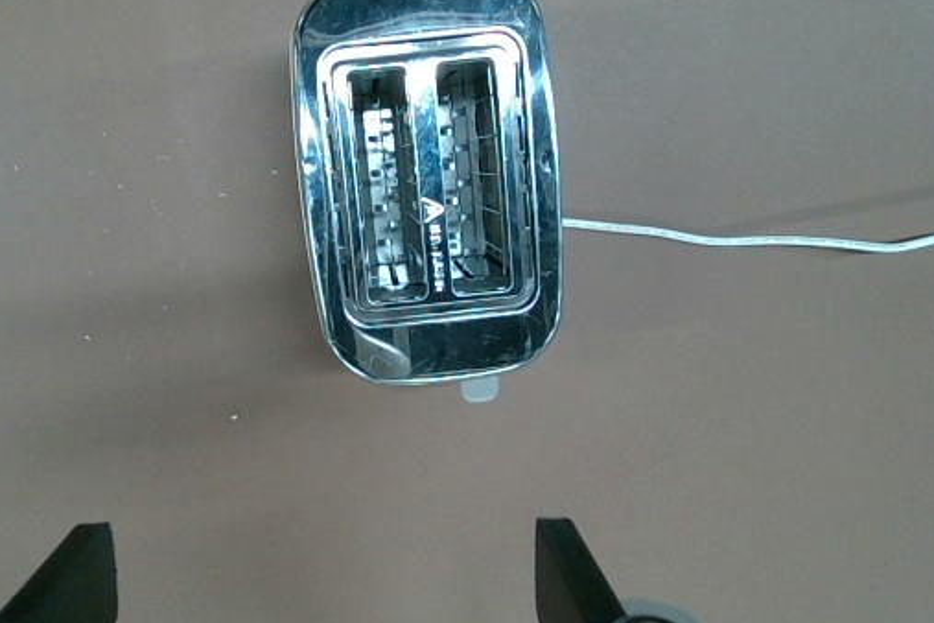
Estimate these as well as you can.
Lateral offset, tool tip to the toaster?
Answer:
right 1.8 in
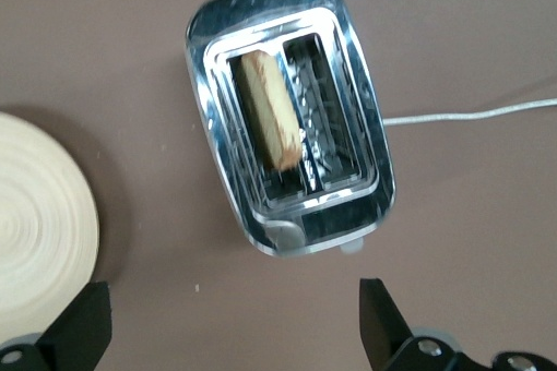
Lateral offset, tool tip to the bread?
Answer:
right 0.8 in
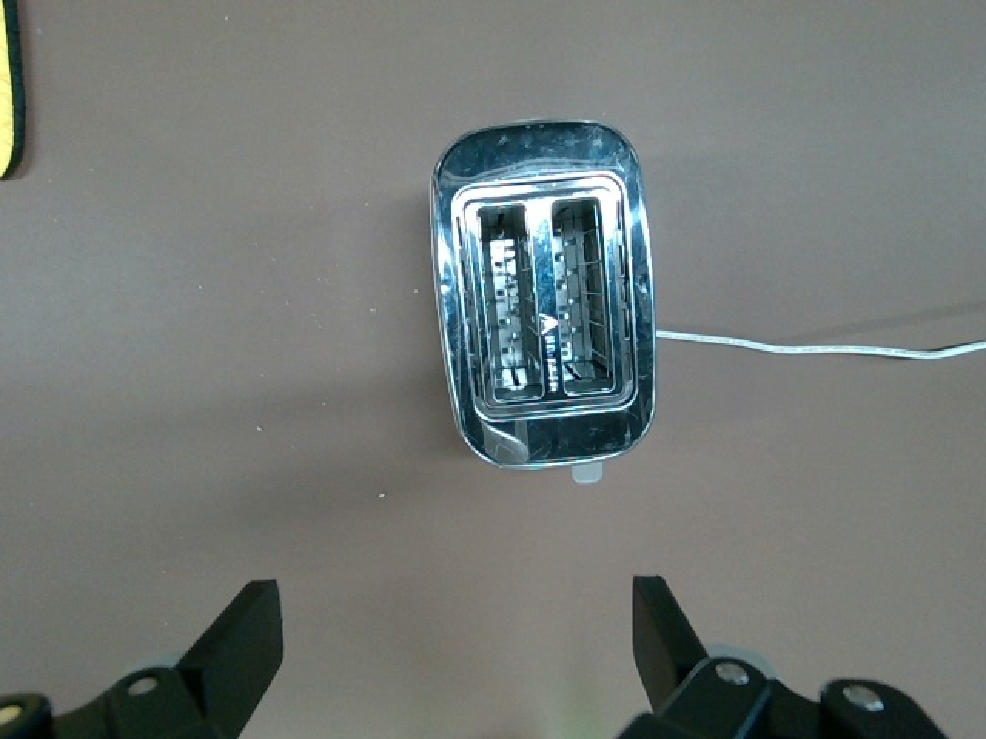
Lateral offset, tool tip to the toaster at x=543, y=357?
Answer:
right 1.9 in
